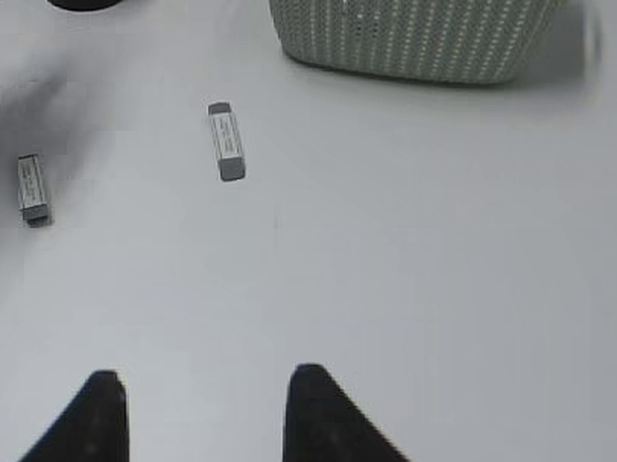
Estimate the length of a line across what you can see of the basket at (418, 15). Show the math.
Actual size ~ 17.2 cm
Edge pixels: (271, 9), (556, 9)
Size in pixels = 556 - 271 = 285 px
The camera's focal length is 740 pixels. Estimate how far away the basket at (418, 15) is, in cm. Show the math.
Depth = focal length * actual size / size in pixels = 740 * 17.2 / 285 = 44.7 cm
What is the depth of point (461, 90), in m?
0.490
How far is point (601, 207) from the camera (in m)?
0.423
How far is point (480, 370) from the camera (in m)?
0.364
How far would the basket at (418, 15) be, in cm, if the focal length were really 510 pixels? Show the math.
Depth = focal length * actual size / size in pixels = 510 * 17.2 / 285 = 30.8 cm
